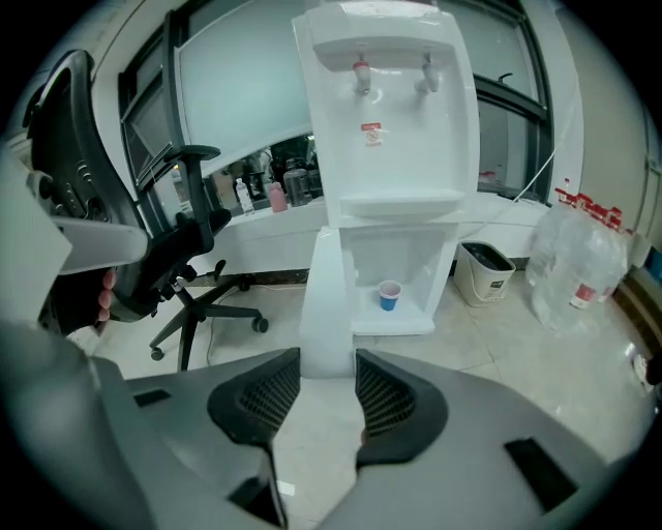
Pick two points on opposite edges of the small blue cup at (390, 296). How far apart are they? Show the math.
Actual span ≈ 9.2 cm
Opposite edges: (390, 281), (390, 310)
Span in the image = 310 - 281 = 29 px
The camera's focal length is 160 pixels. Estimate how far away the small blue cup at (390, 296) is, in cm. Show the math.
Depth = focal length · actual span / span in the image = 160 · 9.2 / 29 = 50.8 cm
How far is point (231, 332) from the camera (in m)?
0.606
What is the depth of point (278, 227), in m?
0.665
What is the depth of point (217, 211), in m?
0.560
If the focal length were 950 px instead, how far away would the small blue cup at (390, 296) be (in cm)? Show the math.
Depth = focal length · actual span / span in the image = 950 · 9.2 / 29 = 301.4 cm
